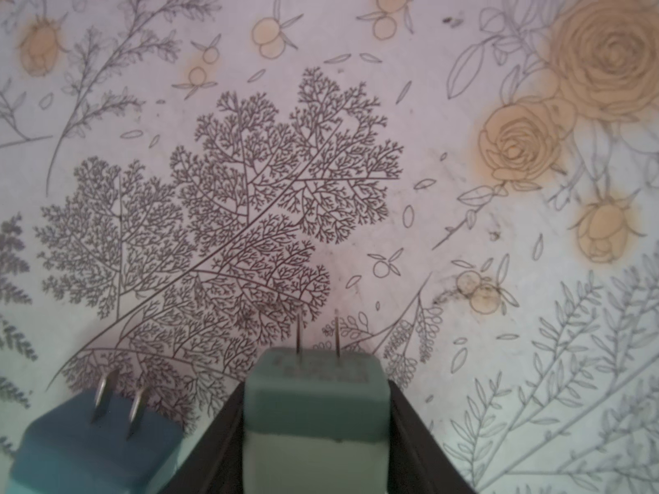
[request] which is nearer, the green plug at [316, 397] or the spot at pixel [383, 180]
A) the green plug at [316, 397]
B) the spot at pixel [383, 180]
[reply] A)
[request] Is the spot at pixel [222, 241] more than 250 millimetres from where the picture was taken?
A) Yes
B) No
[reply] B)
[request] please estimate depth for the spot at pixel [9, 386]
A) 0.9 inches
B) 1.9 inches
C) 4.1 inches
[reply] C)
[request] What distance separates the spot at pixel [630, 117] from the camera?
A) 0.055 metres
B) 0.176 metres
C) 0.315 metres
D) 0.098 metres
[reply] D)
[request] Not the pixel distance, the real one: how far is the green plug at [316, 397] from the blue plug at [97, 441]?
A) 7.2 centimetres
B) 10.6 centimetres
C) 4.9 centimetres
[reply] A)
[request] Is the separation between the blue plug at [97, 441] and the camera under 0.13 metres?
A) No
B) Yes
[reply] B)
